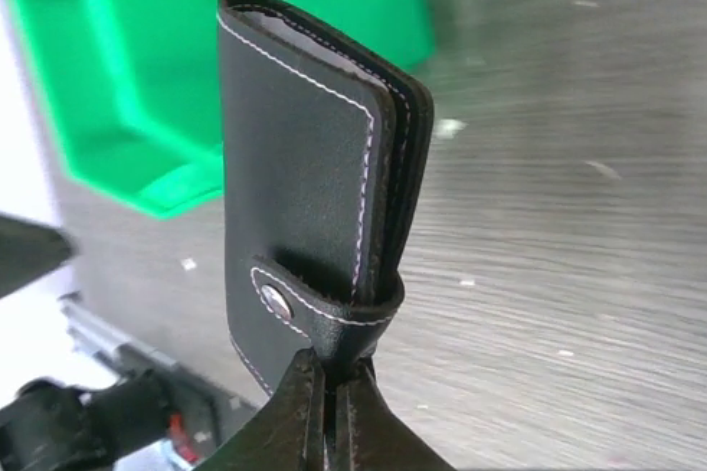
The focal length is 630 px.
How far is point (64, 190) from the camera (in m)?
0.660
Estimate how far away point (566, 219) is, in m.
0.215
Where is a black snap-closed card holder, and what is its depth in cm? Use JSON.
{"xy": [326, 110], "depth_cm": 11.0}
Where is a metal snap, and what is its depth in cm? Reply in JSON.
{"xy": [271, 295], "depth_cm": 14.4}
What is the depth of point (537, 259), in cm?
22.9
